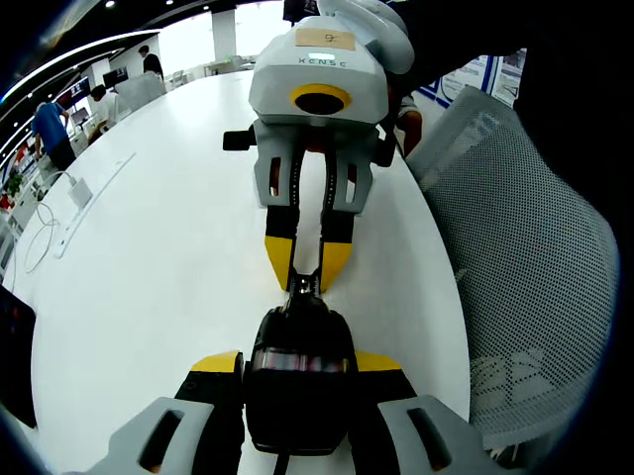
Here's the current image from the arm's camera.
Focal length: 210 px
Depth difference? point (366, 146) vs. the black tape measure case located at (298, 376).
about 55 mm

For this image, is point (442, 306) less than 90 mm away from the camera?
no

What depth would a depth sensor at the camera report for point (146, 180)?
about 275 mm

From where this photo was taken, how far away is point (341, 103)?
about 78 mm

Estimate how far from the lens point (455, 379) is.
about 131 mm

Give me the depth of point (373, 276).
about 191 mm

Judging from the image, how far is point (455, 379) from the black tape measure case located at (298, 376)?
about 166 mm

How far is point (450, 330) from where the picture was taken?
about 159 mm

